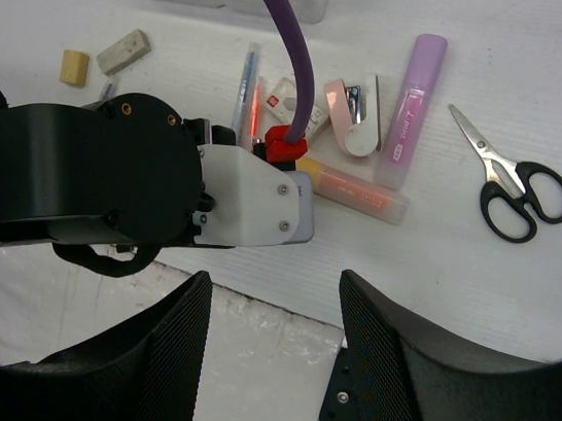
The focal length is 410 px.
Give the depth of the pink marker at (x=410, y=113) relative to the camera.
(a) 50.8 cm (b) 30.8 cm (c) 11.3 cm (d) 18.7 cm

(b)

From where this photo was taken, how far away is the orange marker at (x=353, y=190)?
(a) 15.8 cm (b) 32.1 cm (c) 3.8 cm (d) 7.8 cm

(b)

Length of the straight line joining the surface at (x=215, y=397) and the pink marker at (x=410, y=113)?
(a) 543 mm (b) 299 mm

(b)

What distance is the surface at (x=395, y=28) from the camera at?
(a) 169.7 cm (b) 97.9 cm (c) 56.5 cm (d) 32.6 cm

(d)

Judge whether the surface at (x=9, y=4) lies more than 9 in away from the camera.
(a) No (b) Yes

(b)

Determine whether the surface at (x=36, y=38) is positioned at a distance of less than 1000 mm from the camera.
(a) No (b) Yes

(b)

